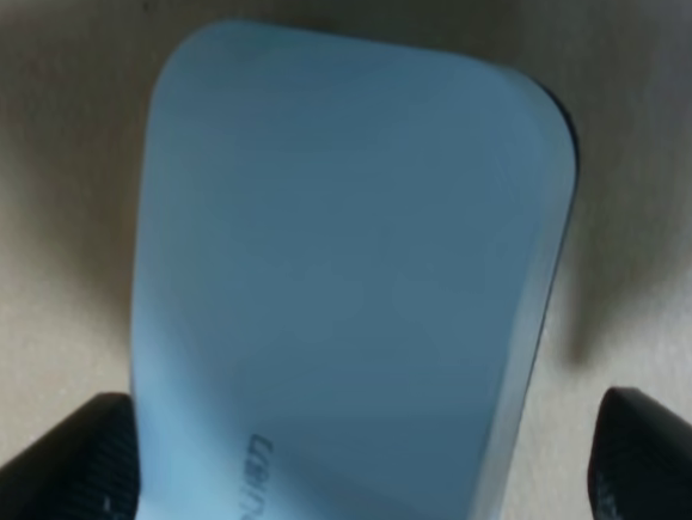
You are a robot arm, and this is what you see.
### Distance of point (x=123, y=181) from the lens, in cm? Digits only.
12.9

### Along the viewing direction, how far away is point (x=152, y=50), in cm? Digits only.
12.0

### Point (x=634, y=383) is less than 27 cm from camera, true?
Yep

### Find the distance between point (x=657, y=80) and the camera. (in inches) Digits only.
4.3

